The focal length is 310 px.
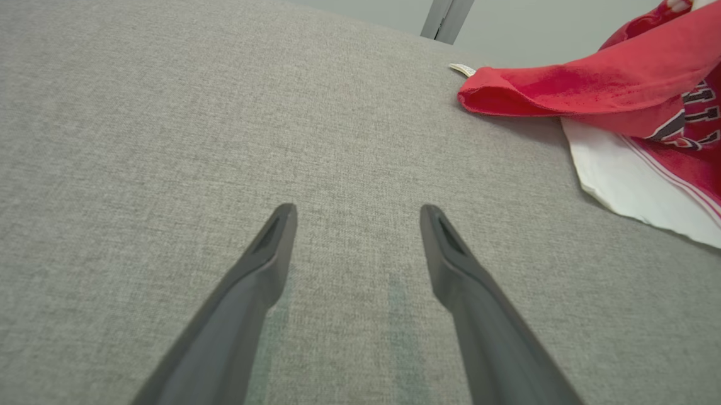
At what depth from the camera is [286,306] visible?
0.116 m

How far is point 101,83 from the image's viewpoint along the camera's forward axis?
0.159 m

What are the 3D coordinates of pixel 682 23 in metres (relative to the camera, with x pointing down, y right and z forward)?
(-0.134, 0.240, 0.218)

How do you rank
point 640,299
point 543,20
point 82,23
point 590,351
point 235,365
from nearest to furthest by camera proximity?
point 235,365, point 590,351, point 640,299, point 82,23, point 543,20

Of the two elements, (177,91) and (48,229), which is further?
(177,91)

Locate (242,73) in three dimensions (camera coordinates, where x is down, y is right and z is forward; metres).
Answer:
(-0.084, -0.077, 0.194)

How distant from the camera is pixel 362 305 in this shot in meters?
0.124

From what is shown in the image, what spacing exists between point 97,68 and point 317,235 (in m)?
0.166

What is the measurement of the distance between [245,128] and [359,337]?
0.120 m

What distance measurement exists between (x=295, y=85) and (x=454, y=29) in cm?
56.0

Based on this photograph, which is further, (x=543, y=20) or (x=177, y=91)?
(x=543, y=20)

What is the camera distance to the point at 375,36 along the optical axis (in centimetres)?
29.9

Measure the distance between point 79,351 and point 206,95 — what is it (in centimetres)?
13.7

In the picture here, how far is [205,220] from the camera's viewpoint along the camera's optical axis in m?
0.127

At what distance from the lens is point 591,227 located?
18.7cm

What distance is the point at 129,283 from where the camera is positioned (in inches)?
4.17

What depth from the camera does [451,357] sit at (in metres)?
0.122

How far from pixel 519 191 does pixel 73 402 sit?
0.728 feet

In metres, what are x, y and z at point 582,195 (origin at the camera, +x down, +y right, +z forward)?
(-0.005, 0.146, 0.204)

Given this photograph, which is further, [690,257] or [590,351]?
[690,257]

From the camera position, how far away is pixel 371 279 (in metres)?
0.131

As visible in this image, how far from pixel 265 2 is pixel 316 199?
0.809ft

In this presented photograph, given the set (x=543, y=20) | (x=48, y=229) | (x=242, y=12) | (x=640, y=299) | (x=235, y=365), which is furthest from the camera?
(x=543, y=20)
